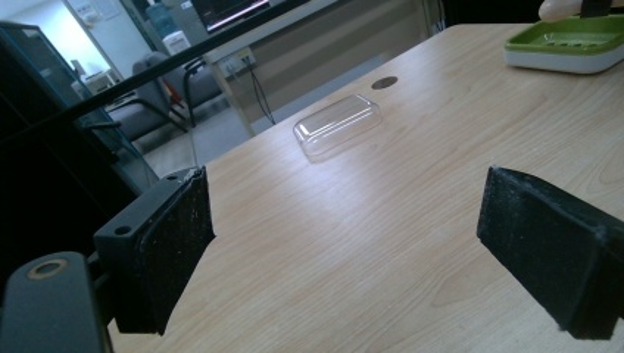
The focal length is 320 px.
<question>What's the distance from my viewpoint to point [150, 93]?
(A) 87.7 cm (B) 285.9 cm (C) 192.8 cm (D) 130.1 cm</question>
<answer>B</answer>
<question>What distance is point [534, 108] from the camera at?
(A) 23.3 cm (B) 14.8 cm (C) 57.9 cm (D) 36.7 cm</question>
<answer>D</answer>
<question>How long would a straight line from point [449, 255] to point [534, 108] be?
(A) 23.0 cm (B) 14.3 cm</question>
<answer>A</answer>
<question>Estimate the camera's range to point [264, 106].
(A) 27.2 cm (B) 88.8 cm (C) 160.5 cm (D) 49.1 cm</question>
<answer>C</answer>
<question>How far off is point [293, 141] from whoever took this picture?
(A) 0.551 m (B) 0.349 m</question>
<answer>A</answer>
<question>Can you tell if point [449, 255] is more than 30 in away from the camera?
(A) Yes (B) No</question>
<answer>B</answer>
